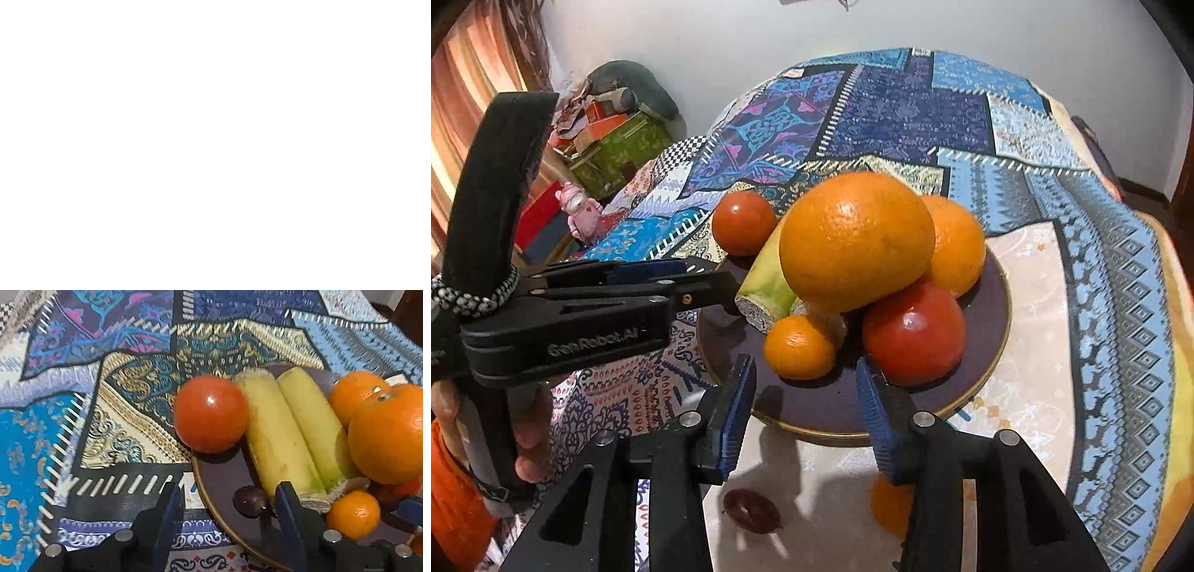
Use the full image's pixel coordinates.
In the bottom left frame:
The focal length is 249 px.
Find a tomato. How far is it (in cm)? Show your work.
Location: (210, 414)
Opposite edges: (211, 375), (211, 453)
Span in the image = 453 - 375 = 78 px
Physical span ≈ 4.7 cm
Distance = focal length · physical span / span in the image = 249 · 4.7 / 78 = 15.0 cm
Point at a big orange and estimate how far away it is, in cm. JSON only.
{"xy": [396, 432], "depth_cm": 10.0}
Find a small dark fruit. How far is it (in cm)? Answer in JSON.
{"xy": [248, 501], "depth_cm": 13.5}
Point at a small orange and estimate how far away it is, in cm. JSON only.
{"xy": [353, 516], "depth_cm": 12.1}
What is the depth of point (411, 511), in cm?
12.1
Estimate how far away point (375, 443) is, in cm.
10.9
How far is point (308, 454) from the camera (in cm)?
14.6
